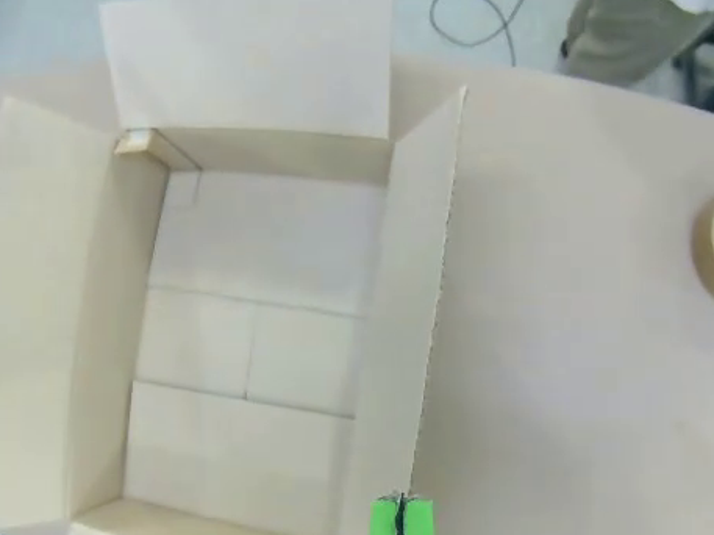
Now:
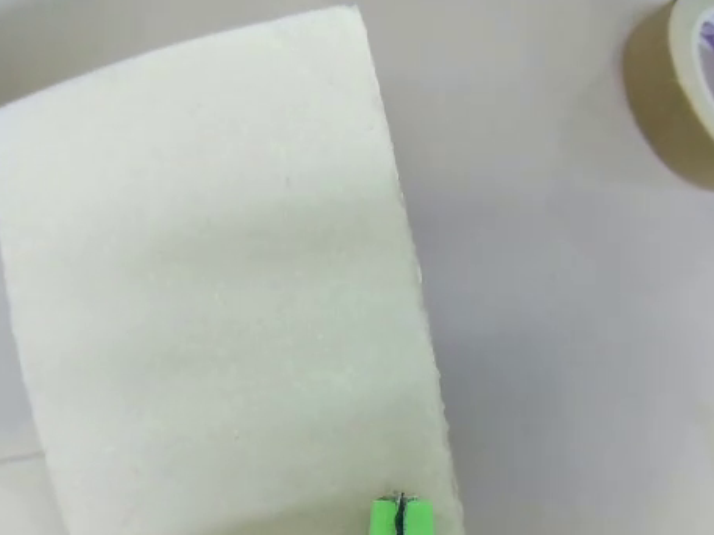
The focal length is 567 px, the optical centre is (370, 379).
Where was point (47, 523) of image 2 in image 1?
[303, 350]
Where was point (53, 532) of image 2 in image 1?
[304, 357]
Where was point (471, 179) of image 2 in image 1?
[590, 257]
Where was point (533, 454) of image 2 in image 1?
[578, 411]
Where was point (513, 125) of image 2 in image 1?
[621, 237]
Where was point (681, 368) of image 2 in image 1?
[677, 399]
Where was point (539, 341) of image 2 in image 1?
[599, 351]
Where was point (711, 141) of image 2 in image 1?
out of view
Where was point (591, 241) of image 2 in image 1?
[644, 310]
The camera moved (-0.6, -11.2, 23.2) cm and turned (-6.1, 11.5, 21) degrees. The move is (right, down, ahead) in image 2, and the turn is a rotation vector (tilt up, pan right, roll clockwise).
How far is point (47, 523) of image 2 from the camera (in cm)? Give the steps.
In image 1: (303, 350)
Lens distortion: too large to triangulate
Estimated depth ≈ 25.9 cm
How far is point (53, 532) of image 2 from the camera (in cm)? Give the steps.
In image 1: (304, 357)
Lens distortion: too large to triangulate
Estimated depth ≈ 26.0 cm
